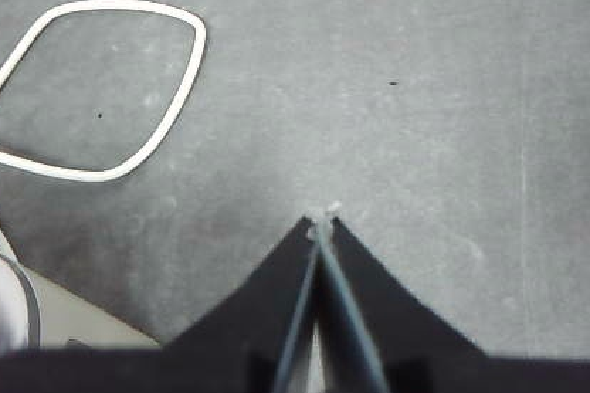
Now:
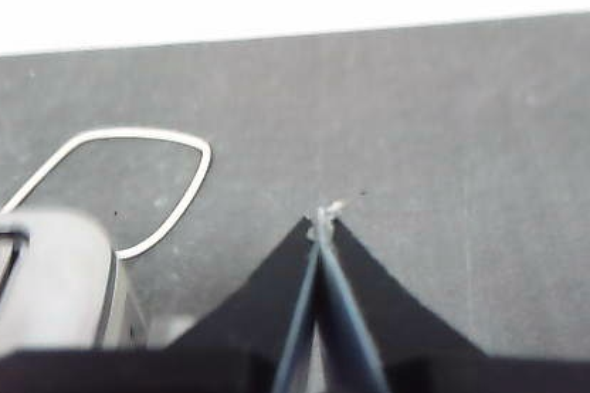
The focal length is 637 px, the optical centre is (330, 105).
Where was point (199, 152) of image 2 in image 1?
[191, 30]
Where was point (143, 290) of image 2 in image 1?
[138, 218]
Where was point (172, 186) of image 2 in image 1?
[163, 78]
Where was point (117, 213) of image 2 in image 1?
[101, 115]
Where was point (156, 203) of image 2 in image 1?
[146, 101]
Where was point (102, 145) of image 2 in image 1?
[78, 21]
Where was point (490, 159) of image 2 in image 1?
[557, 30]
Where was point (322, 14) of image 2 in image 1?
out of view
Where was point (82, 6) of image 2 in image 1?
out of view
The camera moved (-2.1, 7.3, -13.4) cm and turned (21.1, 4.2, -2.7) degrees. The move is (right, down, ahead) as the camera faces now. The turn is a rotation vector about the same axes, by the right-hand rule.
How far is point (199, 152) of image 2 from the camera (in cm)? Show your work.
Match in image 1: (191, 30)
Lens distortion: small
Corrected for the turn = (191, 30) rotated by (-21.1, -4.2, 2.7) degrees = (135, 261)
Shift in y = 261 − 152 = 109 px
Pixels from centre = 261 − 105 = 156 px
Depth = (focal length × move down − pixels from centre × move ahead) / shift = (637 × 7.3 − 156 × (-13.4)) / 109 = (4650.1 − (-2090.4)) / 109 = 6740.5 / 109 = 61.8 cm
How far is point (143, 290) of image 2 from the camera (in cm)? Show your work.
Match in image 1: (138, 218)
Lens distortion: small
Corrected for the turn = (138, 218) rotated by (-21.1, -4.2, 2.7) degrees = (40, 485)
Shift in y = 485 − 290 = 195 px
Pixels from centre = 485 − 105 = 380 px
Depth = (focal length × move down − pixels from centre × move ahead) / shift = (637 × 7.3 − 380 × (-13.4)) / 195 = (4650.1 − (-5092)) / 195 = 9742.1 / 195 = 50.0 cm
